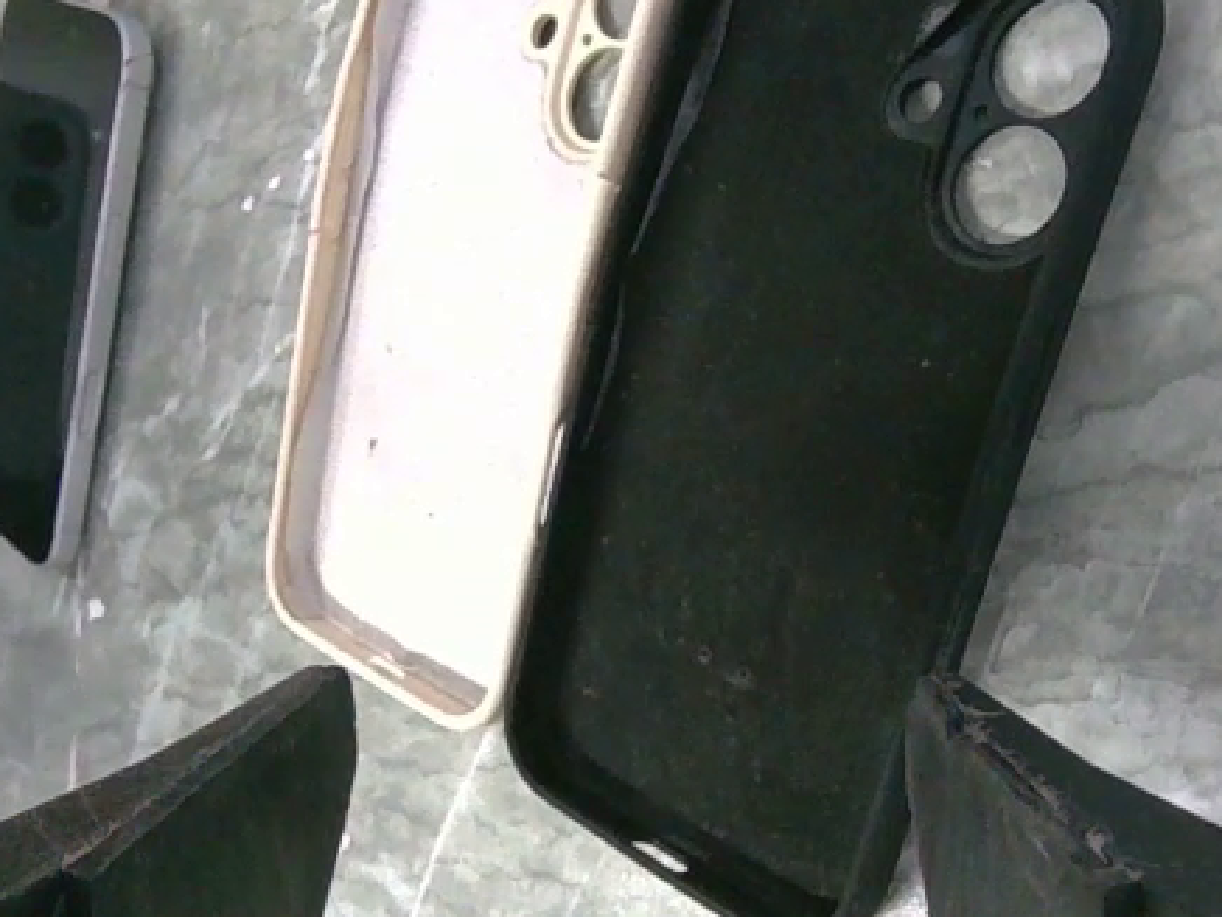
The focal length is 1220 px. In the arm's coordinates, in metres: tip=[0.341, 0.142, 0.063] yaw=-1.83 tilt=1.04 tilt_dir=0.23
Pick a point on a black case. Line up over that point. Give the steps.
Black case: at (825, 346)
Spot straight below the gripper: (833, 665)
Gap right in the image ≈ 0.000 m
Gap up in the image ≈ 0.049 m
Image right, in the arm's axes = (cos(yaw), sin(yaw)) = (cos(-1.83), sin(-1.83)) = (-0.256, -0.967)
Image up, in the arm's axes = (-sin(yaw), cos(yaw)) = (0.967, -0.256)
Move = gap right * image right + gap up * image up = 0.000 * (-0.256, -0.967) + 0.049 * (0.967, -0.256) = (0.047, -0.013) m
Target = tip + move = (0.341, 0.142) + (0.047, -0.013) = (0.388, 0.129) m
Distance to move = sqrt(0.047^2 + (-0.013)^2) = 0.049 m
Lined up to begin with (within 0.02 m)? 0.049 >= 0.02, so no
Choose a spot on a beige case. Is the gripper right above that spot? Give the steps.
Beige case: at (469, 169)
Spot straight below the gripper: (833, 665)
Gap right in the image ≈ -0.076 m
Gap up in the image ≈ 0.088 m
Image right, in the arm's axes = (cos(yaw), sin(yaw)) = (cos(-1.83), sin(-1.83)) = (-0.256, -0.967)
Image up, in the arm's axes = (-sin(yaw), cos(yaw)) = (0.967, -0.256)
Move = gap right * image right + gap up * image up = -0.076 * (-0.256, -0.967) + 0.088 * (0.967, -0.256) = (0.105, 0.051) m
Target = tip + move = (0.341, 0.142) + (0.105, 0.051) = (0.446, 0.193) m
Distance to move = sqrt(0.105^2 + 0.051^2) = 0.117 m
Lined up (within 0.02 m)? 0.117 >= 0.02, so no
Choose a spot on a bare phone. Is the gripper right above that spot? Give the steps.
Bare phone: at (74, 57)
Spot straight below the gripper: (833, 665)
Gap right in the image ≈ -0.209 m
Gap up in the image ≈ 0.139 m
Image right, in the arm's axes = (cos(yaw), sin(yaw)) = (cos(-1.83), sin(-1.83)) = (-0.256, -0.967)
Image up, in the arm's axes = (-sin(yaw), cos(yaw)) = (0.967, -0.256)
Move = gap right * image right + gap up * image up = -0.209 * (-0.256, -0.967) + 0.139 * (0.967, -0.256) = (0.188, 0.167) m
Target = tip + move = (0.341, 0.142) + (0.188, 0.167) = (0.529, 0.309) m
Distance to move = sqrt(0.188^2 + 0.167^2) = 0.251 m
Lined up (within 0.02 m)? 0.251 >= 0.02, so no
